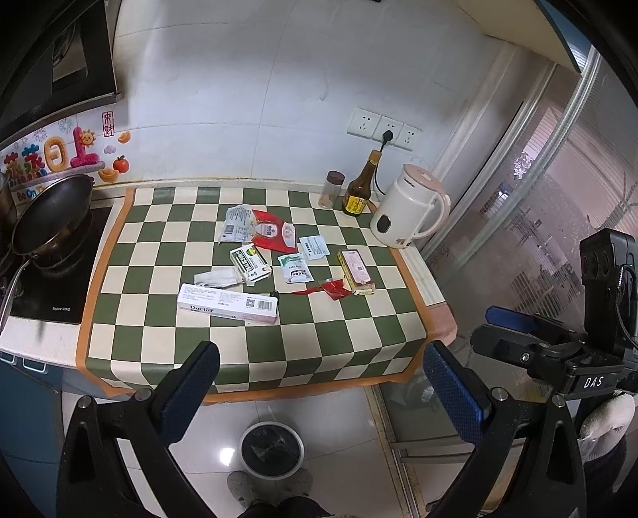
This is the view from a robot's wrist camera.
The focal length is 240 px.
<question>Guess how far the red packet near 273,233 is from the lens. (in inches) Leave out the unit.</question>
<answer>25.9</answer>
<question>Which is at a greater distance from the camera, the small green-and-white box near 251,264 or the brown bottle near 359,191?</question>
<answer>brown bottle</answer>
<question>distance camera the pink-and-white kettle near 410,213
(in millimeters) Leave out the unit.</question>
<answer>660</answer>
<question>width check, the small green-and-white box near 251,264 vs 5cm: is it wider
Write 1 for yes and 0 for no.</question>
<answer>1</answer>
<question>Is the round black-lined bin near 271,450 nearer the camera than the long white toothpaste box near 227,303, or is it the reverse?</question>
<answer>long white toothpaste box</answer>
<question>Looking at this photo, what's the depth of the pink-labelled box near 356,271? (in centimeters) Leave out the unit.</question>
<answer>63.9</answer>
